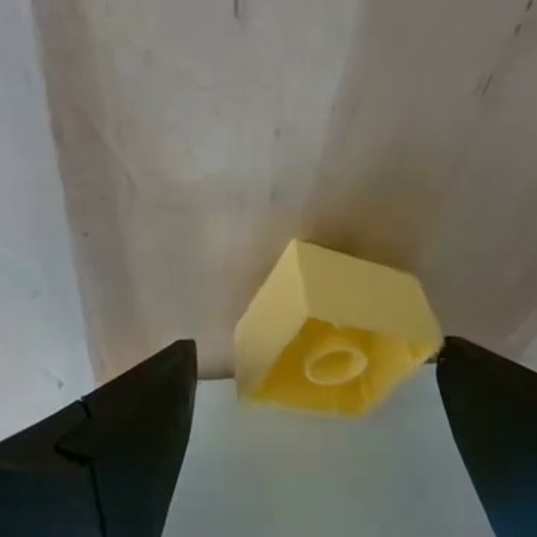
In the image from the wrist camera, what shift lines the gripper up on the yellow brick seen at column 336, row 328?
0.1 inches to the right, 0.5 inches up
